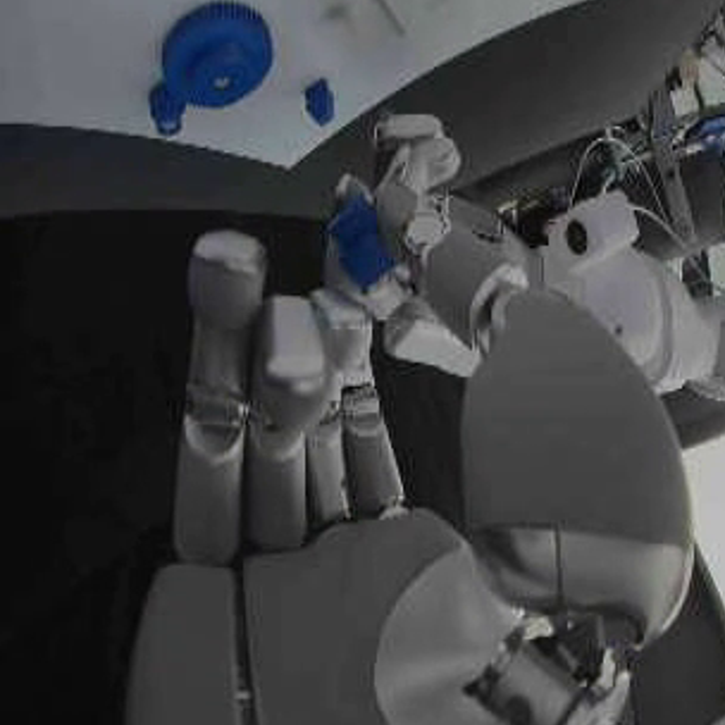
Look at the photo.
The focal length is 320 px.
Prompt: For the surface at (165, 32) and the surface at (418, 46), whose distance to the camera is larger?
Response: surface at (418, 46)

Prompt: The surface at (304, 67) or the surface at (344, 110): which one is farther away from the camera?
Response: surface at (344, 110)

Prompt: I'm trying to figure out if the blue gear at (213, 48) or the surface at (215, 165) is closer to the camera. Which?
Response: blue gear at (213, 48)

